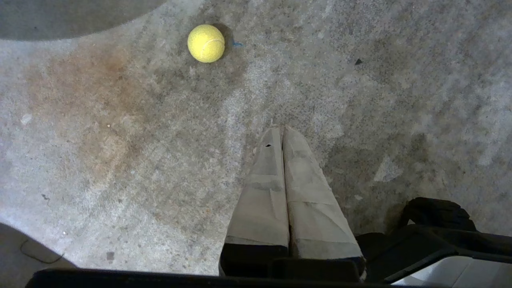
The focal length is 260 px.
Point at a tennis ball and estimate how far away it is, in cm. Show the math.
Pixel: (205, 42)
Opposite edges: (187, 43), (224, 43)
Size in pixels = 224 - 187 = 37 px
Actual size ~ 6.5 cm
Depth = focal length * actual size / size in pixels = 260 * 6.5 / 37 = 45.7 cm
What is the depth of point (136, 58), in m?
0.51
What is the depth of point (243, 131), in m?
0.54
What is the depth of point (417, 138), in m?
0.53
